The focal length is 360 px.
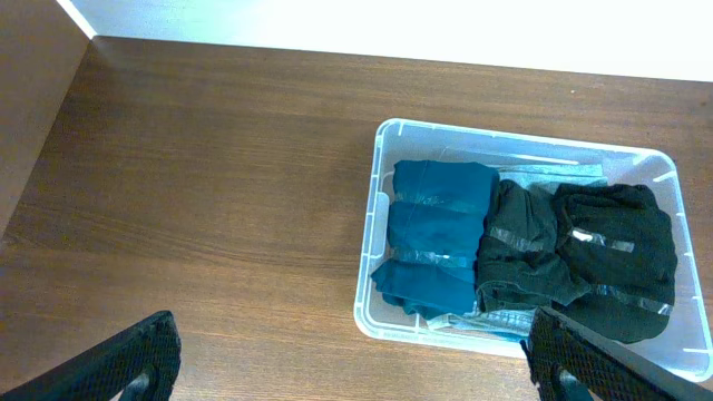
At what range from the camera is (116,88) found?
26.34 inches

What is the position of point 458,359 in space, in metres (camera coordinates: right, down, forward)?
(0.139, 0.221, 0.505)

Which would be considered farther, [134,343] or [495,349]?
[495,349]

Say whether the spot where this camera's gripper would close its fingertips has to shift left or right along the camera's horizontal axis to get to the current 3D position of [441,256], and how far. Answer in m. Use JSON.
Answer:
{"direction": "right", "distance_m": 0.100}

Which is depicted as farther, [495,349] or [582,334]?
[495,349]

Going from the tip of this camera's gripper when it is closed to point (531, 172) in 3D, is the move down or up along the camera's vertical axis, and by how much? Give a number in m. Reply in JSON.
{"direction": "up", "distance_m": 0.074}

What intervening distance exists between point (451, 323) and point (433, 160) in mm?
210

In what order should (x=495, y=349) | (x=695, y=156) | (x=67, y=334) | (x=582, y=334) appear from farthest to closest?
(x=695, y=156) → (x=67, y=334) → (x=495, y=349) → (x=582, y=334)

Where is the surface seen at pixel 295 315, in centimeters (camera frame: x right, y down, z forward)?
(-9.2, 16.7, 52.6)

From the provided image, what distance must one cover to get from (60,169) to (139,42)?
0.288 m

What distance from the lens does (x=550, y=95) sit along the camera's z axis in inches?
26.15

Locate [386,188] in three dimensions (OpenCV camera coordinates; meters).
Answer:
(0.037, -0.017, 0.503)

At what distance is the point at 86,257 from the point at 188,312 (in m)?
0.191

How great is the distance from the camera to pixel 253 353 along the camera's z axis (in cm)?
50.8

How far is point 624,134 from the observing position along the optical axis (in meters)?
0.635

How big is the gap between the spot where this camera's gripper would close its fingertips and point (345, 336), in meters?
0.450

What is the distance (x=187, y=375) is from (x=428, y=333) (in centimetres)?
33.6

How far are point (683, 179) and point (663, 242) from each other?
269 mm

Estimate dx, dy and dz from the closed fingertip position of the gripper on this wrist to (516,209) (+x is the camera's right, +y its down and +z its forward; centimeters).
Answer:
(19.5, -2.3, 35.0)

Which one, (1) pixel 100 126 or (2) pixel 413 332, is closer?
(2) pixel 413 332

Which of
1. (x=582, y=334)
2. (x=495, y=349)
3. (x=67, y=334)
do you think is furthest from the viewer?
(x=67, y=334)

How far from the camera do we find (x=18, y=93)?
0.576 m

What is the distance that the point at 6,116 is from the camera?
56.1 cm

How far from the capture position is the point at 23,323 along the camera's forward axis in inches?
20.55

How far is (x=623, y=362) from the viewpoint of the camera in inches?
2.55

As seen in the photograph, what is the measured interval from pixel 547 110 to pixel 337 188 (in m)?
0.408

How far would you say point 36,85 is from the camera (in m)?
0.607
